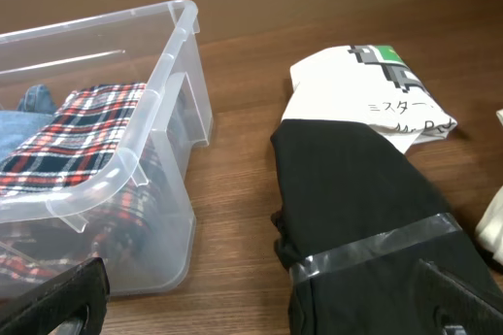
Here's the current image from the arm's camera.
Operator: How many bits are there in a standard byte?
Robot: Eight bits
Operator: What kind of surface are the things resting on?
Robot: A brown wooden surface
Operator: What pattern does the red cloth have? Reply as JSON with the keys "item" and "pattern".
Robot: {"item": "red cloth", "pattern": "plaid"}
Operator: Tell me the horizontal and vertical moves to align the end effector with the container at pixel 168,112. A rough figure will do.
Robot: Left by 72 millimeters and up by 8 millimeters.
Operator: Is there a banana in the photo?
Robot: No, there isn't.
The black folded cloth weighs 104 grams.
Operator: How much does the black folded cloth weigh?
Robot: 104 grams
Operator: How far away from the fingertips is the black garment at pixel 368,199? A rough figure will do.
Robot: 129 millimeters.
